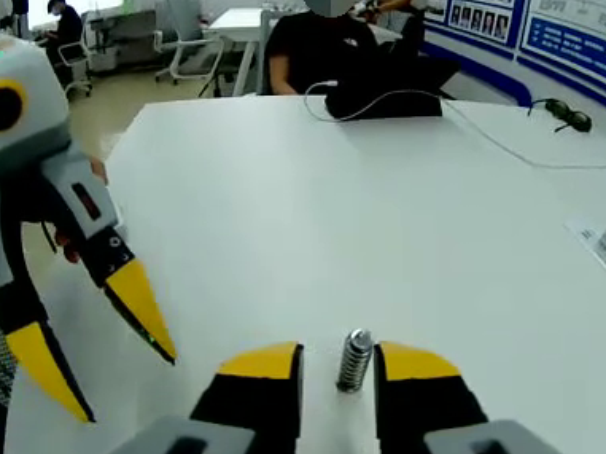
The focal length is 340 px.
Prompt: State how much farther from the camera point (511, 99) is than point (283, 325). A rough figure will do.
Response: Approximately 2.0 m.

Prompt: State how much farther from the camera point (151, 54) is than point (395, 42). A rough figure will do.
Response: Approximately 1.9 m.

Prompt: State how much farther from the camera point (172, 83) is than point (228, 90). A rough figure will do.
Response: Approximately 1.3 m.

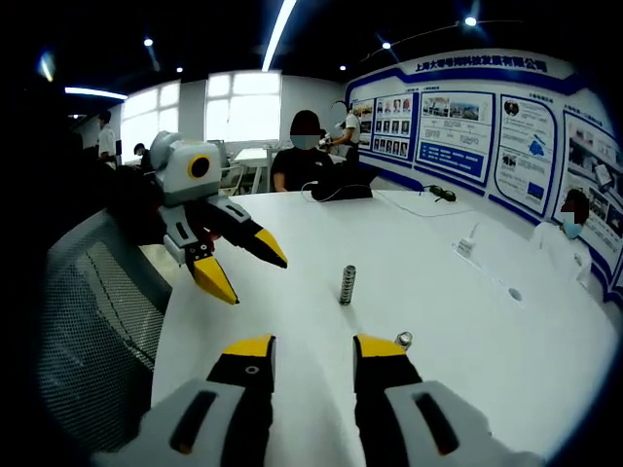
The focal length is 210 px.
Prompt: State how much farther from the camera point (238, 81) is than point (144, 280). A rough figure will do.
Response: Approximately 3.0 m.

